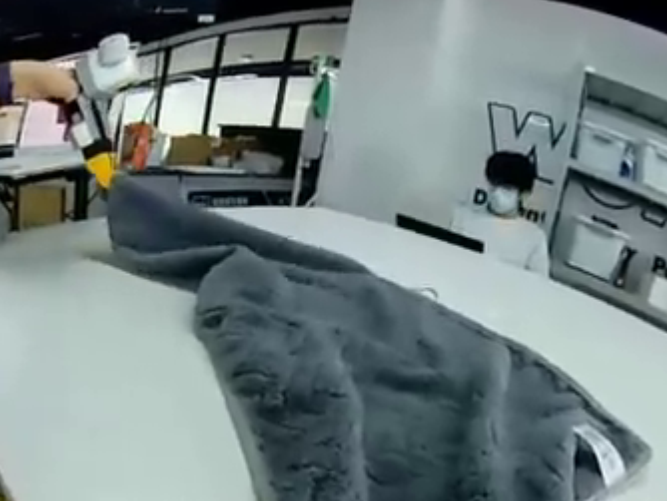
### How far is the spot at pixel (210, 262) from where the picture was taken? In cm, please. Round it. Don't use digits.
Forty-seven centimetres

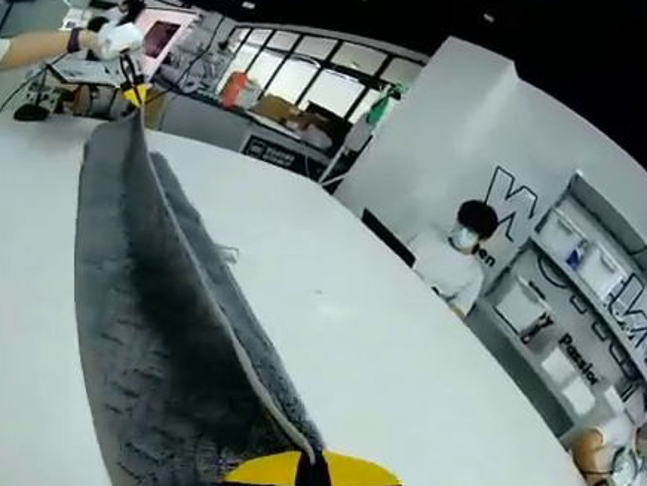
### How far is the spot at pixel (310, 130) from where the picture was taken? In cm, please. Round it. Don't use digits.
Two hundred ninety centimetres

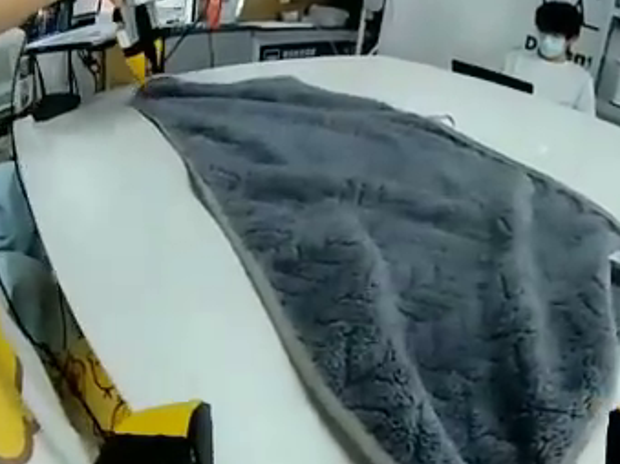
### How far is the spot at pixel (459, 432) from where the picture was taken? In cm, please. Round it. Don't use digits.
Fourteen centimetres

